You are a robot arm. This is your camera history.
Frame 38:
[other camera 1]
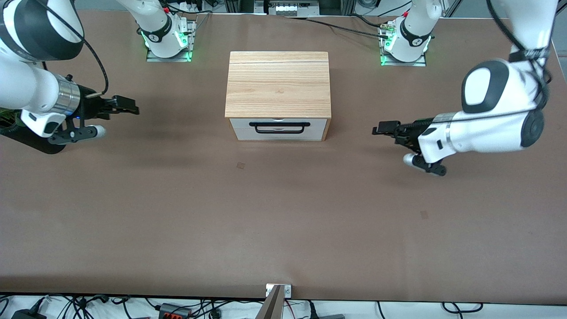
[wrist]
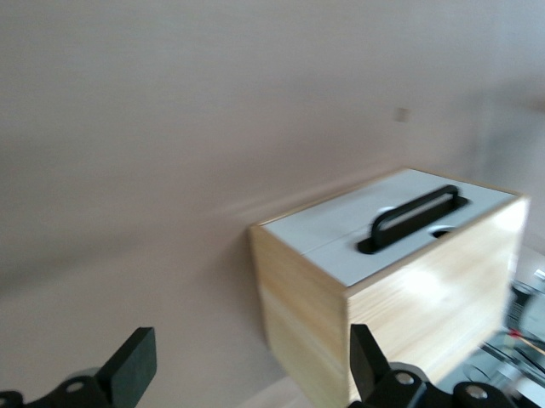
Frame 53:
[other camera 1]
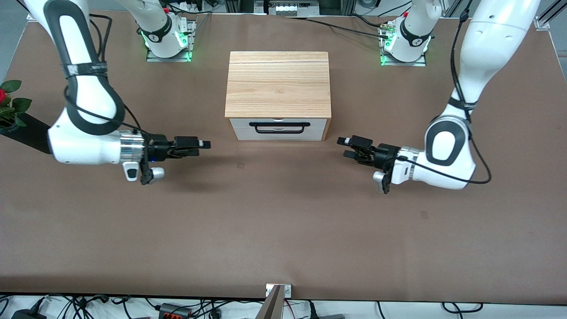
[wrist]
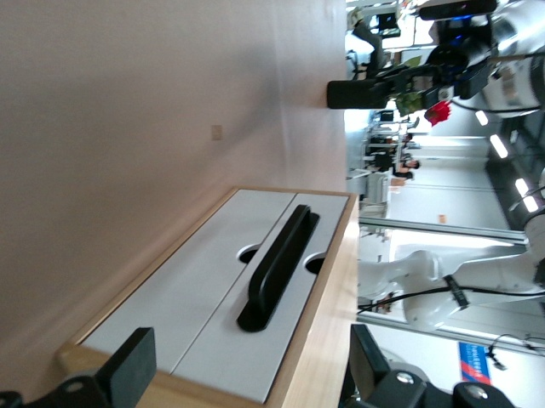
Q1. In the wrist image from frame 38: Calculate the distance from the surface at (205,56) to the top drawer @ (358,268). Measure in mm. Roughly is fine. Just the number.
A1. 291

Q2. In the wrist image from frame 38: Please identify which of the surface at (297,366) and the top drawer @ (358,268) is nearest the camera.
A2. top drawer @ (358,268)

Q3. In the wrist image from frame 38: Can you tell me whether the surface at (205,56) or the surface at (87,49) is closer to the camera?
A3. surface at (87,49)

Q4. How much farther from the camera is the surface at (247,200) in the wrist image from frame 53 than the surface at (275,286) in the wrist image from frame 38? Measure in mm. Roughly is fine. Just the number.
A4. 78

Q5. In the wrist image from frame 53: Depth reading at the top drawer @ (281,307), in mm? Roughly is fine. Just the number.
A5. 305

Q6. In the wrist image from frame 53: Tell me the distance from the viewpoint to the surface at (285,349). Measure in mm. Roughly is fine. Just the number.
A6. 262

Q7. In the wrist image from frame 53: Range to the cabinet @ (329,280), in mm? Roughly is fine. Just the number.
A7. 336

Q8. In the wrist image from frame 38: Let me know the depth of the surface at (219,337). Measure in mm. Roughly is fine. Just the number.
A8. 511

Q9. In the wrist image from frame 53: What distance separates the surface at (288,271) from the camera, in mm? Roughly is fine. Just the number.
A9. 340

